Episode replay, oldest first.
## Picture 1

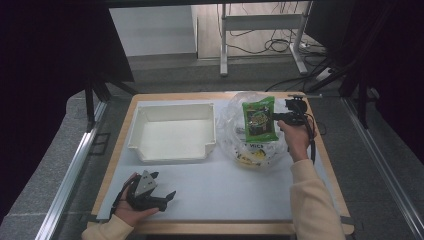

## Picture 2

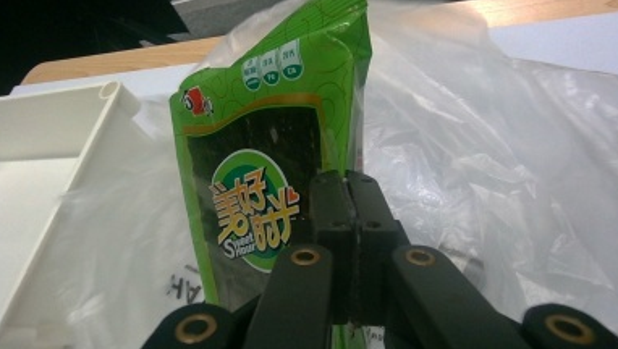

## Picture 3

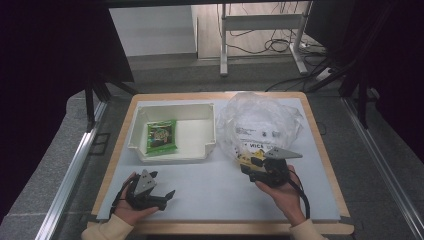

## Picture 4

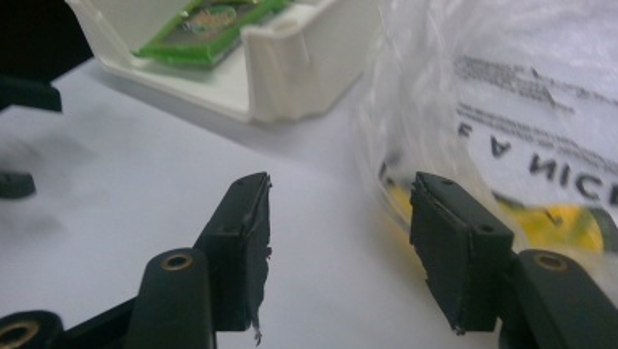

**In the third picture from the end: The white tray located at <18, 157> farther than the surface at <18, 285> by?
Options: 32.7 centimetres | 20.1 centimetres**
20.1 centimetres

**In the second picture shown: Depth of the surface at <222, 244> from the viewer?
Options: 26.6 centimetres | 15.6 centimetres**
15.6 centimetres

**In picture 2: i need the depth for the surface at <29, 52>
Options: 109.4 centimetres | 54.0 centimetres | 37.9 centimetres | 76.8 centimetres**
109.4 centimetres

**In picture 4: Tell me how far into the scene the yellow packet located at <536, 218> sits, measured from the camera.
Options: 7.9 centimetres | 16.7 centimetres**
16.7 centimetres

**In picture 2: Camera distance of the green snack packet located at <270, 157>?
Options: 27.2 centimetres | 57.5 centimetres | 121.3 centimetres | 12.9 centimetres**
12.9 centimetres

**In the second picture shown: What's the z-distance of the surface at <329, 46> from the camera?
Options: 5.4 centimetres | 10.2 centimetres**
10.2 centimetres

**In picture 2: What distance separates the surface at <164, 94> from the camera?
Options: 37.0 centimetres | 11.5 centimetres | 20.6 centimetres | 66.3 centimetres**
37.0 centimetres

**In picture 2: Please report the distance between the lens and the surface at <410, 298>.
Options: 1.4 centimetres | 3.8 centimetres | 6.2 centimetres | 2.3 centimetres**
6.2 centimetres

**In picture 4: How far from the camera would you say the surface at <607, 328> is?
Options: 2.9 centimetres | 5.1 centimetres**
5.1 centimetres

